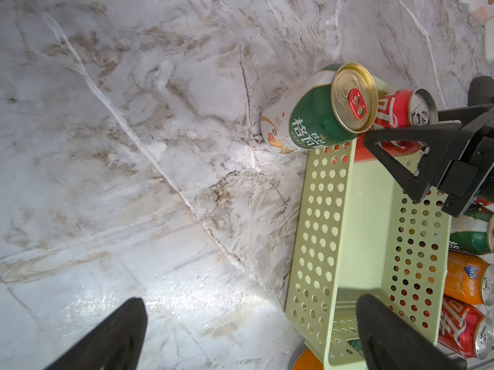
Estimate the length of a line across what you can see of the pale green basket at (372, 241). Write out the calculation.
Physical size ≈ 21.6 cm
Edges: (294, 248), (446, 268)
Apparent size = √((446 - 294)² + (268 - 248)²) = 153 px
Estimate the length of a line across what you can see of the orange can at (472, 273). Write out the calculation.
Physical size ≈ 6.1 cm
Edges: (467, 303), (476, 256)
Apparent size = √((476 - 467)² + (303 - 256)²) = 48 px
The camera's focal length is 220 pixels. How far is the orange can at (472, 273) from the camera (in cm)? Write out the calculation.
Depth = focal length · physical size / apparent size = 220 · 6.1 / 48 = 28.0 cm
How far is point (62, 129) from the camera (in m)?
0.188
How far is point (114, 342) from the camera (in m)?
0.074
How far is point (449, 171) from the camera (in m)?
0.170
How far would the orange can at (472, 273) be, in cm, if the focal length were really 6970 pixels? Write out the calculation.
Depth = focal length · physical size / apparent size = 6970 · 6.1 / 48 = 885.8 cm
